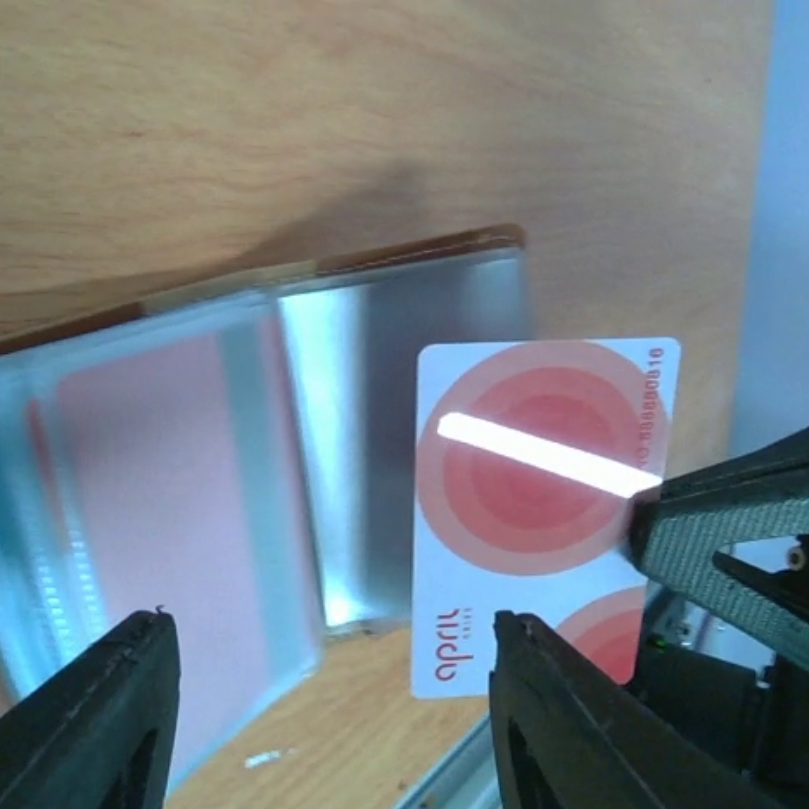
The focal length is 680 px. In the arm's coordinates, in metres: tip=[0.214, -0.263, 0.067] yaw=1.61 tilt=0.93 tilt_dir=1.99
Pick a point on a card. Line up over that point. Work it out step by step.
Card: at (540, 436)
Where the gripper would land: (136, 567)
Error right in the image ≈ 0.064 m
Error up in the image ≈ 0.023 m
Image right, in the arm's axes = (cos(yaw), sin(yaw)) = (cos(1.61), sin(1.61)) = (-0.039, 0.999)
Image up, in the arm's axes = (-sin(yaw), cos(yaw)) = (-0.999, -0.039)
Move = error right × image right + error up × image up = 0.064 × (-0.039, 0.999) + 0.023 × (-0.999, -0.039) = (-0.025, 0.063) m
Target = tip + move = (0.214, -0.263) + (-0.025, 0.063) = (0.189, -0.200) m
Length of the move = √((-0.025)² + 0.063²) = 0.068 m
Lined up before the move (within 0.02 m)? 0.068 ≥ 0.02, so no
